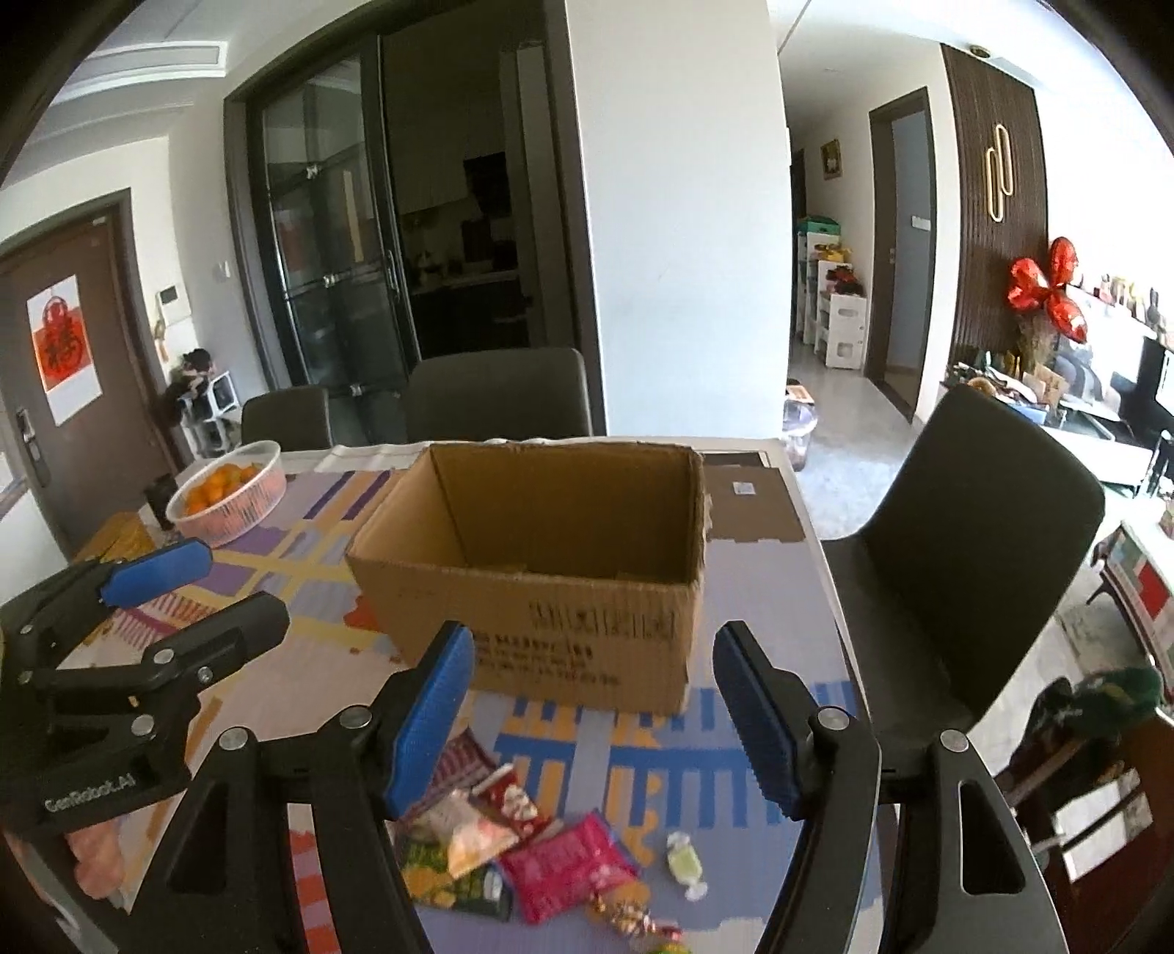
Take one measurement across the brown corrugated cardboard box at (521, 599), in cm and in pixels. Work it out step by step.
Physical size ≈ 19.8 cm
Endpoints: (513, 693), (536, 445)
Size in the image = √((536 − 513)² + (693 − 445)²) = 249 px
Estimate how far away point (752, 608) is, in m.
0.39
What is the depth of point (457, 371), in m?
0.82
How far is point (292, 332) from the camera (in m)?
1.59
